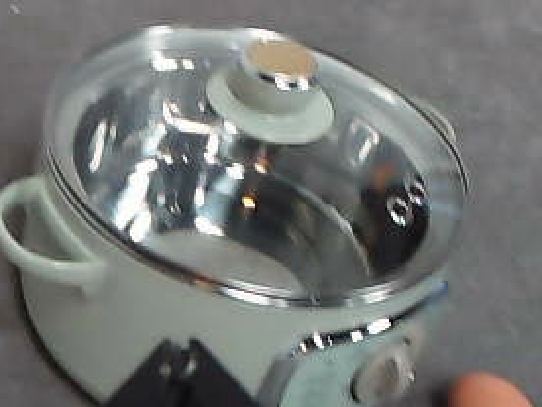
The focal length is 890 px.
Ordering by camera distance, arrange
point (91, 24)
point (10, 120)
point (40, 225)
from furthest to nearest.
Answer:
1. point (91, 24)
2. point (10, 120)
3. point (40, 225)

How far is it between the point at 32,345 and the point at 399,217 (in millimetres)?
233

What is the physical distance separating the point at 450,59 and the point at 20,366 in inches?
22.95

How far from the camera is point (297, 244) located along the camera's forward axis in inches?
24.07

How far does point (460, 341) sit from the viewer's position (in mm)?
620

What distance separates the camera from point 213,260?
606 mm

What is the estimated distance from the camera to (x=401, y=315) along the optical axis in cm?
44.8

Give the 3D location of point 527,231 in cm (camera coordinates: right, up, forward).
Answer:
(20.2, -2.2, 73.7)

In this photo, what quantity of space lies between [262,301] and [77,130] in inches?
5.92

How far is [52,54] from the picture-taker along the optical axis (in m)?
0.764

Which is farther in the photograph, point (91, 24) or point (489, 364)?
point (91, 24)

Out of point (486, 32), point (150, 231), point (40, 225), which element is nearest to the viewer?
point (40, 225)

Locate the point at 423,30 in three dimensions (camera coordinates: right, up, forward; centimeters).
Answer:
(16.0, 18.4, 96.7)

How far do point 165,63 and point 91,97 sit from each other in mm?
66

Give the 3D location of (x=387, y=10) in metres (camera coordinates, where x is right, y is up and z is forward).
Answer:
(0.126, 0.210, 0.987)

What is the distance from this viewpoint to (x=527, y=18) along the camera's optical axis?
1.050 m

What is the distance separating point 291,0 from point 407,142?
0.441 metres

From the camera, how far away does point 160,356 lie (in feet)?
0.397

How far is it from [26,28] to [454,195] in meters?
0.448

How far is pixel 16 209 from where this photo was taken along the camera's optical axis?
1.485 ft

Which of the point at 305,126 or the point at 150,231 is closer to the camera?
the point at 305,126

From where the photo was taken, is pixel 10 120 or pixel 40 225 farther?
pixel 10 120

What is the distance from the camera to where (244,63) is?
453 millimetres
